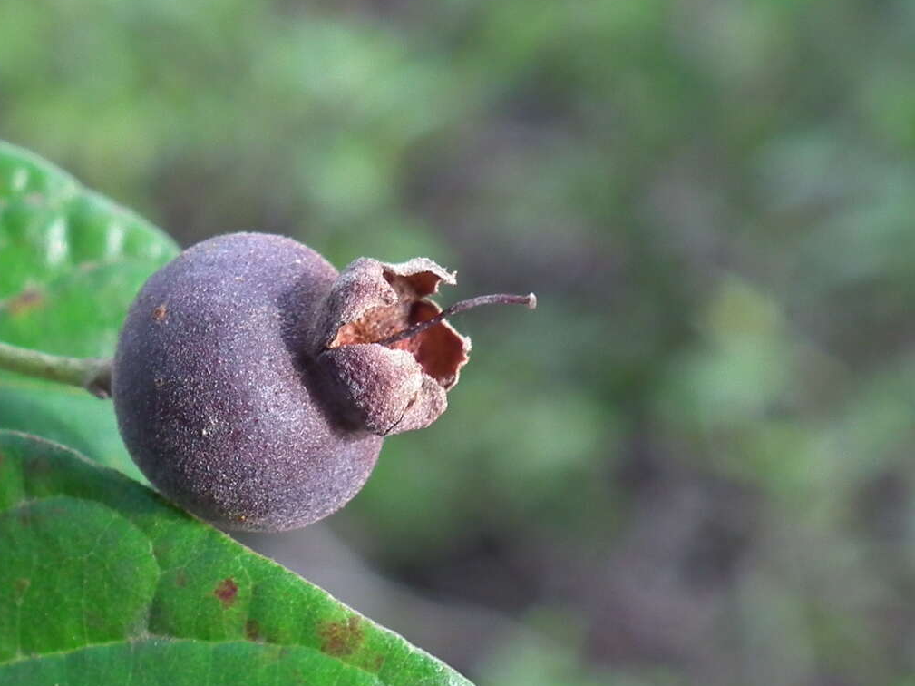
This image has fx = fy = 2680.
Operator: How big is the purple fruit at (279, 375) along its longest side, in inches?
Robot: 0.8 in
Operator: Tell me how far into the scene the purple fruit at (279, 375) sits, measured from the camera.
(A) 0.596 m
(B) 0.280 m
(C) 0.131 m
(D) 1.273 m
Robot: (C)
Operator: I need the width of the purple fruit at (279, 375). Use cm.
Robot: 1.4 cm
